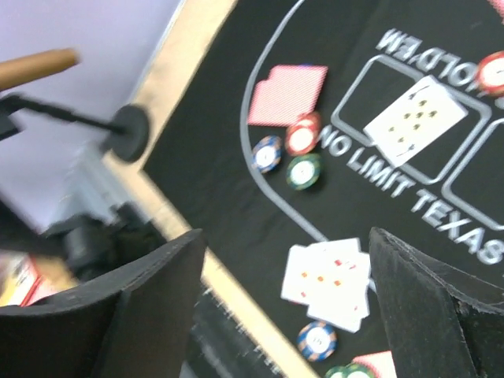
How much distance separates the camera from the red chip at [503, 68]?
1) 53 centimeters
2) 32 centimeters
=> 2) 32 centimeters
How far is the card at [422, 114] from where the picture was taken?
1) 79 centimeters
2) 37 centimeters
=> 2) 37 centimeters
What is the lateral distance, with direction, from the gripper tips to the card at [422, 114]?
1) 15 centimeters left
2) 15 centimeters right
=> 2) 15 centimeters right
